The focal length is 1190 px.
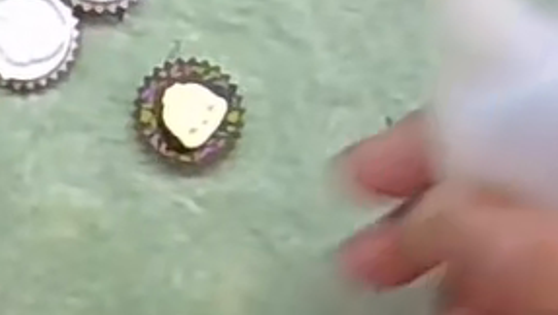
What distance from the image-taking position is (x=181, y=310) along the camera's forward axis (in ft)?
1.012

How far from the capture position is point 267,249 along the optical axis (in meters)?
0.314

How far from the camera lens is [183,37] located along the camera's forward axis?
1.046 ft

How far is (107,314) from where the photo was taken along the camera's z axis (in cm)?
30.7

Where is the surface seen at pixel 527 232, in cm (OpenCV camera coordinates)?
(4.7, 1.4, 22.8)

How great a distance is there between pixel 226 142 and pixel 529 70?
113mm

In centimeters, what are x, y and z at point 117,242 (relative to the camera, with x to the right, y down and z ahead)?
(-4.2, 2.2, 30.9)

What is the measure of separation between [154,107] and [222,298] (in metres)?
0.053

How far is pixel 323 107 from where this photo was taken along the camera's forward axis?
1.052 ft

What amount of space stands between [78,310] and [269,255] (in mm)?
52

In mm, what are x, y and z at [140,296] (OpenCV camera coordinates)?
(-36, 36, 308)

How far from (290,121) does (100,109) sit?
51 millimetres

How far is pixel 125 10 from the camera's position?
1.029ft

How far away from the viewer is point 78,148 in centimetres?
31.0

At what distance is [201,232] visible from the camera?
1.025ft

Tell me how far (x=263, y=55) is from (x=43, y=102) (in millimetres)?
60

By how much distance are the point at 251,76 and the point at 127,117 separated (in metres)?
0.035

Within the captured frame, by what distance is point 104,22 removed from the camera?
0.315 metres
